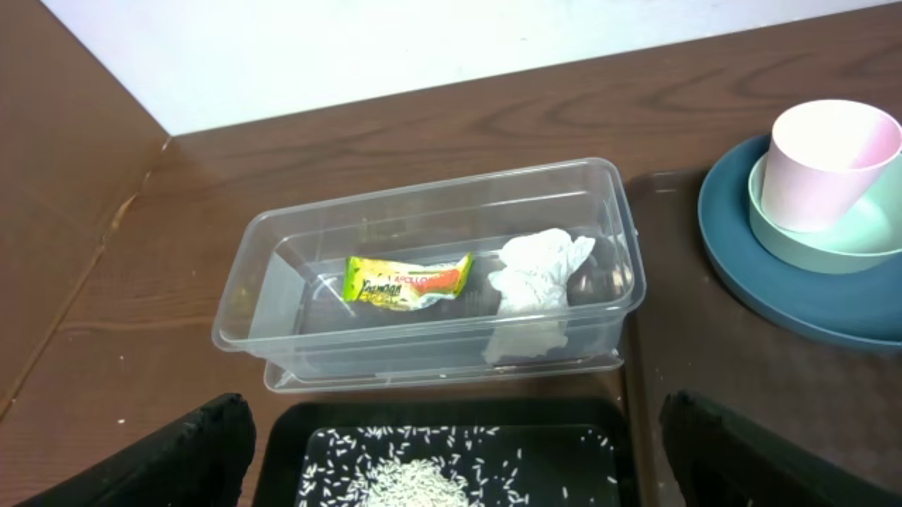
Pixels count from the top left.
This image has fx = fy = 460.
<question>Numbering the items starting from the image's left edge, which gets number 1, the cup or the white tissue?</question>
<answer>The white tissue.</answer>
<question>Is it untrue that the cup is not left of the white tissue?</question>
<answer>No.</answer>
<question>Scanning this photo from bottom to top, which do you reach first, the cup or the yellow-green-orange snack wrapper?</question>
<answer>The yellow-green-orange snack wrapper.</answer>
